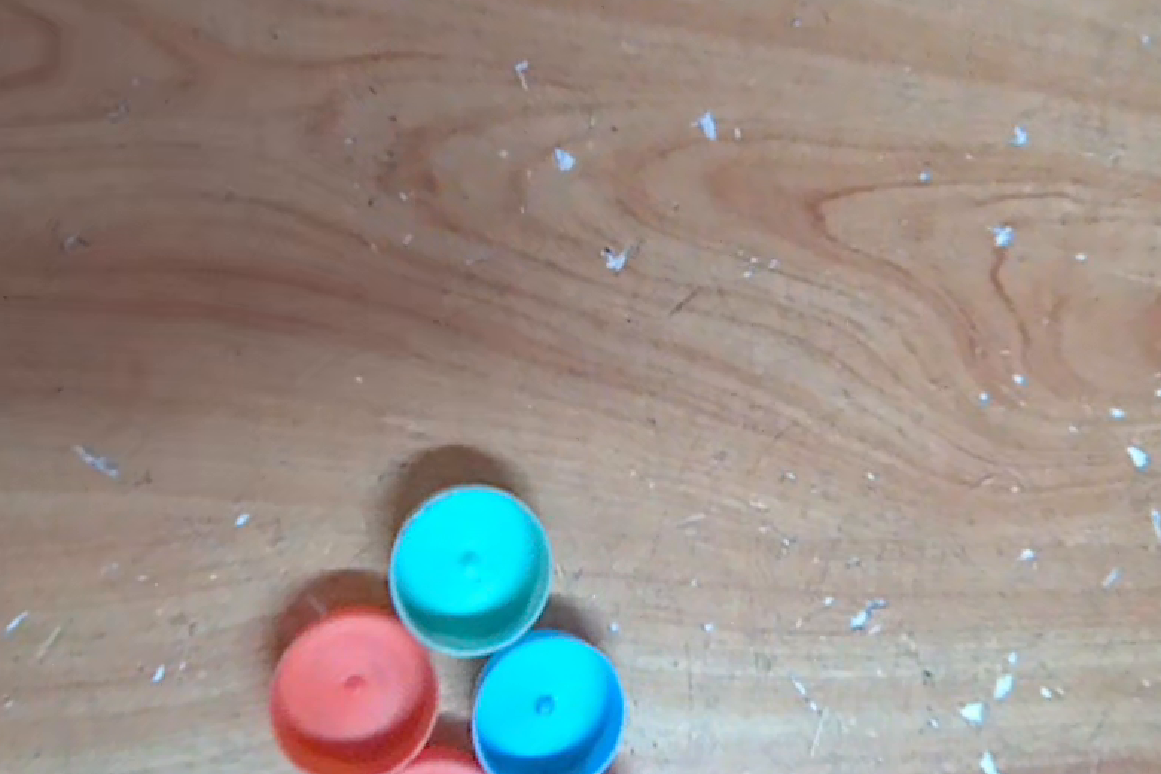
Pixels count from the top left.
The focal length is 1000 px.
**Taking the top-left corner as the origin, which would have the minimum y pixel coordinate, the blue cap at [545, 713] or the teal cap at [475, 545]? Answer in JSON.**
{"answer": "the teal cap"}

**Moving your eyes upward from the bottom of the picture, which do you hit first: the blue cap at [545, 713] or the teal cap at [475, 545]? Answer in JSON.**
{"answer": "the blue cap"}

